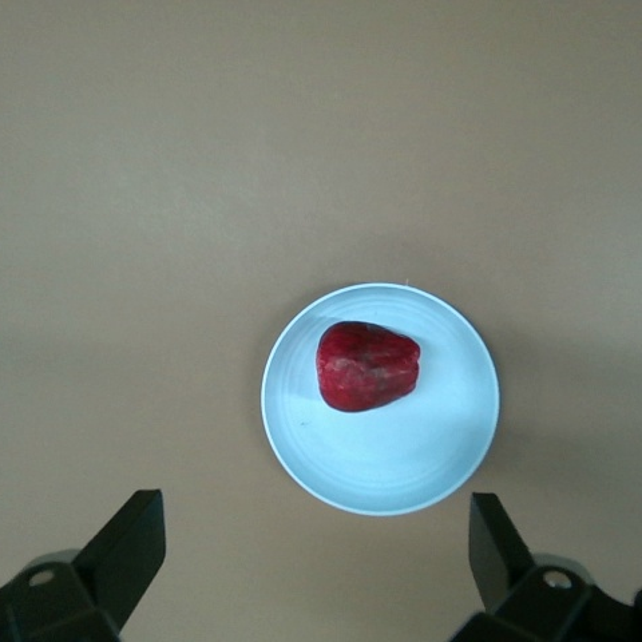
Q: What's the straight distance from the pale blue plate at (391, 460) over to the dark red apple at (367, 364)? Answer in a sentence.
A: The segment joining the pale blue plate at (391, 460) and the dark red apple at (367, 364) has a length of 13.3 centimeters.
Q: Quick check: width of the dark red apple at (367, 364)? Answer in a sentence.
A: The dark red apple at (367, 364) has a width of 7.4 centimeters.
Q: For a 29 centimeters opening, is the pale blue plate at (391, 460) narrow enough? (Y/N)
A: Y.
Q: Give me the range from the camera to the dark red apple at (367, 364). Answer in a sentence.
A: In camera coordinates, the dark red apple at (367, 364) has a depth of 36.1 centimeters.
Q: The pale blue plate at (391, 460) — depth? Answer in a sentence.
A: Relative to the camera, the pale blue plate at (391, 460) sits at a depth of 45.5 centimeters.
